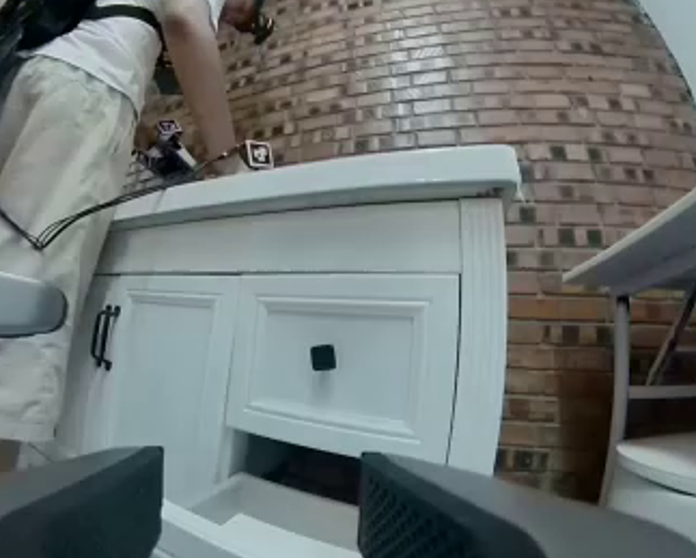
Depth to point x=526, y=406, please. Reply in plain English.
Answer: The z-distance from the camera to point x=526, y=406 is 71.0 centimetres.
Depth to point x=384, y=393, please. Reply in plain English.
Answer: The z-distance from the camera to point x=384, y=393 is 36.6 centimetres.
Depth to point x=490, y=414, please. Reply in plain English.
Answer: The z-distance from the camera to point x=490, y=414 is 33.0 centimetres.
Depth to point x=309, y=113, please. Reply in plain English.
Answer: The z-distance from the camera to point x=309, y=113 is 104.5 centimetres.
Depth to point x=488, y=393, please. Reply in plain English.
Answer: The z-distance from the camera to point x=488, y=393 is 33.6 centimetres.
